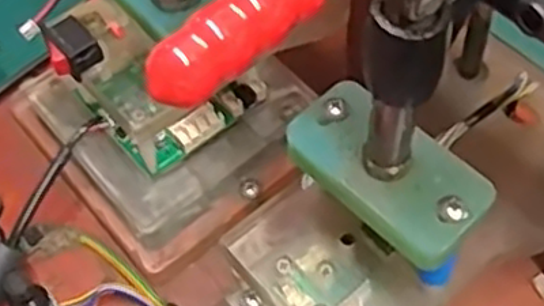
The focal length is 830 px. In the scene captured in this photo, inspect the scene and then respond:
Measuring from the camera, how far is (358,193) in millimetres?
250

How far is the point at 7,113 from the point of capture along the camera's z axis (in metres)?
0.369

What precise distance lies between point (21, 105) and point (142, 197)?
0.085 meters

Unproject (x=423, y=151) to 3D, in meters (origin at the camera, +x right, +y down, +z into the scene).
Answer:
(0.045, -0.001, 0.251)

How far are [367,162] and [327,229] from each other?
0.163ft

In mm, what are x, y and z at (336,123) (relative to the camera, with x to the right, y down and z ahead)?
(20, -10, 262)

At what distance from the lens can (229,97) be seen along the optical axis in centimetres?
33.8

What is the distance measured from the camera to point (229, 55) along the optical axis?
0.146 m

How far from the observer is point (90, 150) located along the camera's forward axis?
33.3 cm

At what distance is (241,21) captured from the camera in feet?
0.476

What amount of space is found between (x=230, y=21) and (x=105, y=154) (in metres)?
0.198

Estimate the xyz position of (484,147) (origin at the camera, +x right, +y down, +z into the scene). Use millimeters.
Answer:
(78, -2, 307)

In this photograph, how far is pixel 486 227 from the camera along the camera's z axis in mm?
288

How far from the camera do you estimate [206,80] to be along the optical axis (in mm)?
147

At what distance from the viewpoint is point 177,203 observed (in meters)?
0.328

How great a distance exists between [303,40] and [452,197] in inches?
4.00
